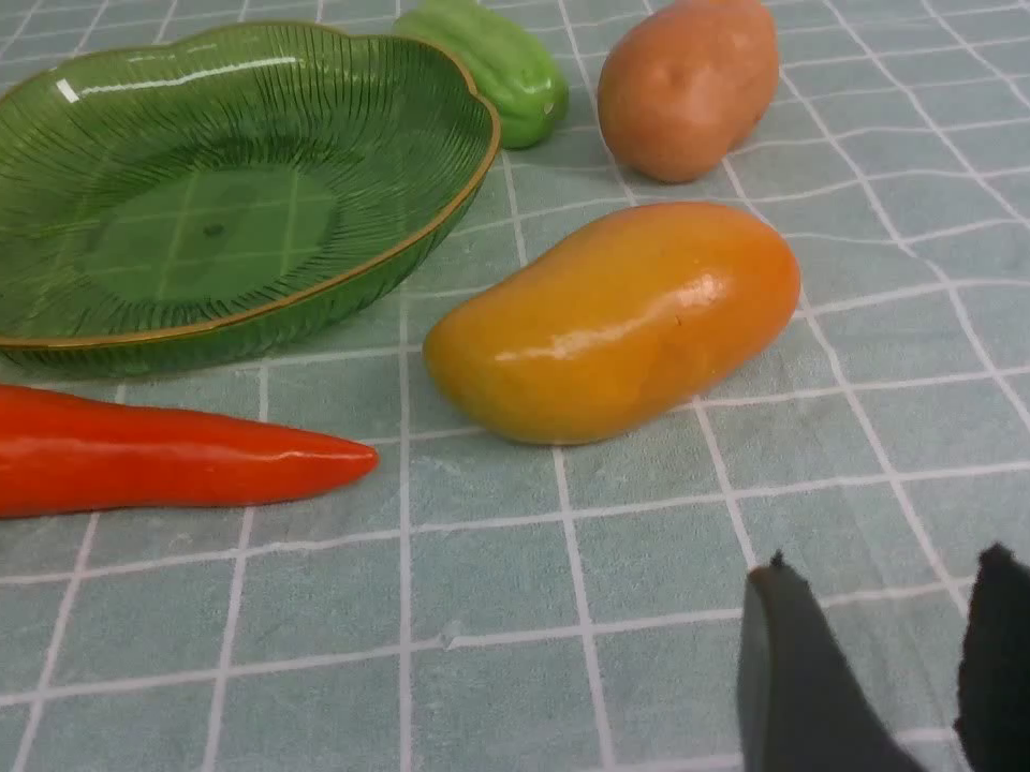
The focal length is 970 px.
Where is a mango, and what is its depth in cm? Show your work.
Pixel: (650, 301)
Edges: (466, 414), (774, 230)
Apparent span = sqrt((774 - 466)^2 + (414 - 230)^2) = 359 px
True span: about 11.3 cm
Depth = focal length * true span / apparent span = 970 * 11.3 / 359 = 30.5 cm
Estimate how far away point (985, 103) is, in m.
0.445
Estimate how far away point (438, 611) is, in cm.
26.5
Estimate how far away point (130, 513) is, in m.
0.301
